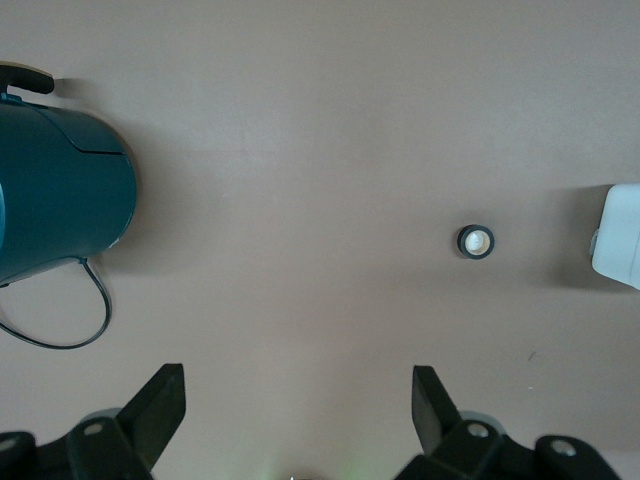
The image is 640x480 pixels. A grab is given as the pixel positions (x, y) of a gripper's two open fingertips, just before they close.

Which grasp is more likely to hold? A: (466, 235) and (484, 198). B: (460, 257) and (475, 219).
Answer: B

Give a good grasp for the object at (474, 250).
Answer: [[462, 261], [485, 220]]

